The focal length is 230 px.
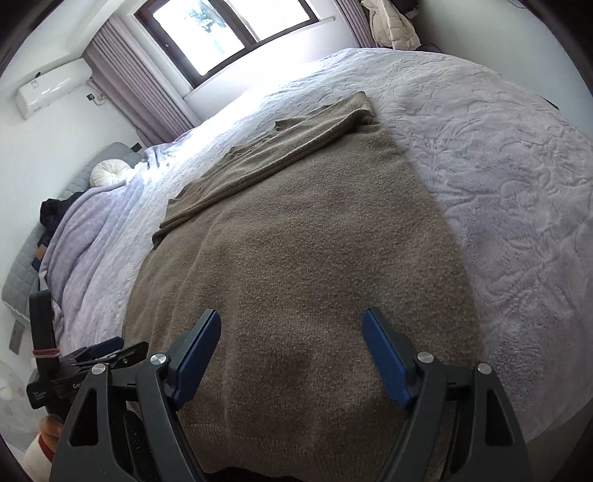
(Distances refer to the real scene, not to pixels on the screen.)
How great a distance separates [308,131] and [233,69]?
195.8cm

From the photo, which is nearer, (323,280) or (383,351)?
(383,351)

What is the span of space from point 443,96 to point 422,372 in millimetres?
298

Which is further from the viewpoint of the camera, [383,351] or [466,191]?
[466,191]

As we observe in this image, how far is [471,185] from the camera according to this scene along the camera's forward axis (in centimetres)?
11.2

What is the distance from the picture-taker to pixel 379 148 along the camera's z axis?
183 millimetres

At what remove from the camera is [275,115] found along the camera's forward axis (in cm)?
46.8

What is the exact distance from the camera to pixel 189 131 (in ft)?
4.775

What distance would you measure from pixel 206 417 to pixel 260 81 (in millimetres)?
2174

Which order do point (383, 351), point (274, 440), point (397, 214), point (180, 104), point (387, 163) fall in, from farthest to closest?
point (180, 104), point (387, 163), point (397, 214), point (274, 440), point (383, 351)

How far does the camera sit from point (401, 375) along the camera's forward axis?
2.48 inches

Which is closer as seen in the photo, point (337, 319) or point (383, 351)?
point (383, 351)

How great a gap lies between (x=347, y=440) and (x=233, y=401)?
73mm

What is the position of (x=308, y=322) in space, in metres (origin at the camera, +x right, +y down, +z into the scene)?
(0.010, 0.038, 0.121)

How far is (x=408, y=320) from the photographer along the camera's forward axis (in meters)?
0.093

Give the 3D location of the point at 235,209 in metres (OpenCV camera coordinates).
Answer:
(-0.063, -0.050, 0.249)

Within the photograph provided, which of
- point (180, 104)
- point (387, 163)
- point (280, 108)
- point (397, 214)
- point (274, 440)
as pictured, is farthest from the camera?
point (180, 104)

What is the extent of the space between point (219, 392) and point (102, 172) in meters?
1.772

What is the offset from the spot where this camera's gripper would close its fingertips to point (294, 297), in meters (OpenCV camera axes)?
(0.001, -0.010, 0.007)

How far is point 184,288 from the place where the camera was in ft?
0.641

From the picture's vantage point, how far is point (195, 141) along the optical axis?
3.393 ft

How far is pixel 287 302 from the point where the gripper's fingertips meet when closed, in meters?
0.011

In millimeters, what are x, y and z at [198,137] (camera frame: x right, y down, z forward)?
(-501, -633, 1058)

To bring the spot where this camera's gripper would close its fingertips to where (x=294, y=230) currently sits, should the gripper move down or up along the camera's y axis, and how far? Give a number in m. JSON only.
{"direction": "up", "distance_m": 0.054}

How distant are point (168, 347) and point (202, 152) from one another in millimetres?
697

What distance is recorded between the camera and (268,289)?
15.0 centimetres

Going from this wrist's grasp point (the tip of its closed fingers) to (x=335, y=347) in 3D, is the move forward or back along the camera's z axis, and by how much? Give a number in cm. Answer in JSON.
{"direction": "back", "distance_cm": 2.5}
